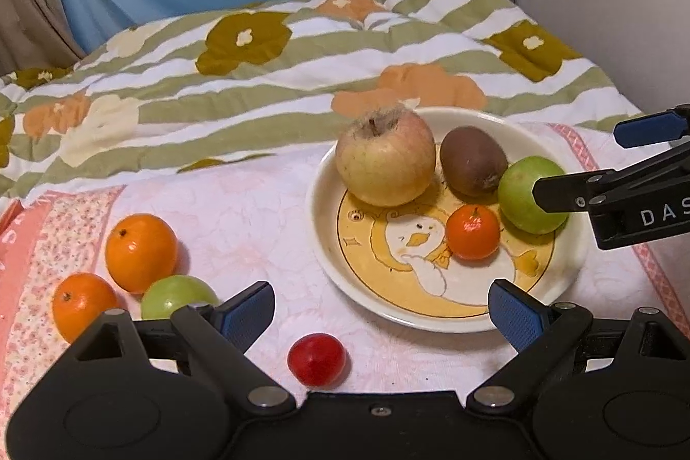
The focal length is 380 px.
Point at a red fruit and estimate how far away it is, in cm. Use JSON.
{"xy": [318, 356], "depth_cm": 19.5}
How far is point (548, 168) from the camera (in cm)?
23.9
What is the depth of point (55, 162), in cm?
64.4
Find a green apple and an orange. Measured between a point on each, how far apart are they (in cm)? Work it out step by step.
Green apple: at (517, 203), depth ~ 24.1 cm
Orange: at (141, 247), depth ~ 22.7 cm
Difference in the image plane ~ 25.7 cm
Depth difference = 24.1 - 22.7 = 1.4 cm
Straight-line distance = sqrt(difference in the image plane**2 + depth difference**2) = sqrt(25.7**2 + 1.4**2) = 25.7 cm
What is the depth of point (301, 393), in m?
0.201
